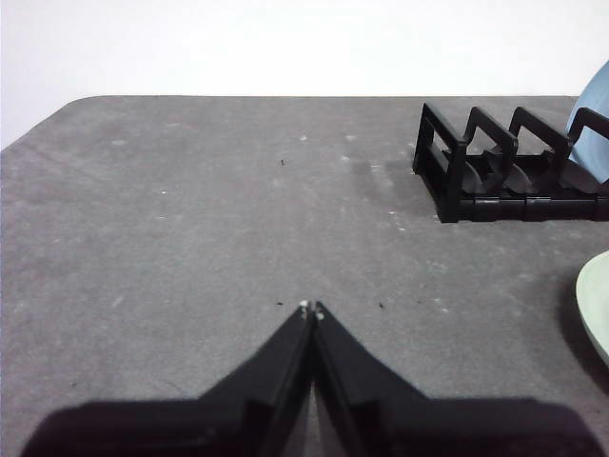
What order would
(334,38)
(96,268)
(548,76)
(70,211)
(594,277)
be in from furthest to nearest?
(548,76)
(334,38)
(70,211)
(96,268)
(594,277)

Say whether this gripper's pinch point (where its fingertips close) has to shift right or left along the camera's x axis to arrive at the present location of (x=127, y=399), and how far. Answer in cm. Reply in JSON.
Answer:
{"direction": "left", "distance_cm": 10.2}

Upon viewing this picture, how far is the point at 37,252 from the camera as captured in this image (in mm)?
353

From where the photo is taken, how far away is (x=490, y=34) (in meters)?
0.725

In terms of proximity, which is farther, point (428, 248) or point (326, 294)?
point (428, 248)

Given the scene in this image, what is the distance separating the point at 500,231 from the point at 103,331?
1.093ft

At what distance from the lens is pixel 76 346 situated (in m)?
0.273

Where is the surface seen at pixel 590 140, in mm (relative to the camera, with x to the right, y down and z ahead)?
(312, -99, 486)

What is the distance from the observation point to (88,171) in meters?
0.481

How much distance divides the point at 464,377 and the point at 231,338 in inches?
5.75

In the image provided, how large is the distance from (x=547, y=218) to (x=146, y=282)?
360 millimetres

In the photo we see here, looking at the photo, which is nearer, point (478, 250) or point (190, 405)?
point (190, 405)

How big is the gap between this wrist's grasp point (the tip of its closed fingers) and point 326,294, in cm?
18.7

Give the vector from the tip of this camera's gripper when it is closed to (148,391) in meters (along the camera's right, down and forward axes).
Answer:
(-0.092, 0.066, 0.114)

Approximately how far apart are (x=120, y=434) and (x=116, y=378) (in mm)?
230

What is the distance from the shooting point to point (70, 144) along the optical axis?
546 mm

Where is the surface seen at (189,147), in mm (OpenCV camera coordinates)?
(-154, -103, 546)

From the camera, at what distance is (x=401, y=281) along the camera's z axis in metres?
0.333

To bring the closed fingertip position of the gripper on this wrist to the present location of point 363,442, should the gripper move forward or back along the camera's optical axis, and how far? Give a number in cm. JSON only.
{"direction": "back", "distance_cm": 6.8}

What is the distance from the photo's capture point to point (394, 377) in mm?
87

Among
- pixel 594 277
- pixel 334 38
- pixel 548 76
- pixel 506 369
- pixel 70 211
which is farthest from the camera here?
pixel 548 76

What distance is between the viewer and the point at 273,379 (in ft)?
0.280

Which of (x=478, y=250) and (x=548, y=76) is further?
(x=548, y=76)

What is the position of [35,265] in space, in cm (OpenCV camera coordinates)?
(-21.6, 2.8, 34.0)

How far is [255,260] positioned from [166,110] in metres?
0.416

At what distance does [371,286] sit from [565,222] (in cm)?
21.6

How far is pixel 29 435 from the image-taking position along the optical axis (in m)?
0.223
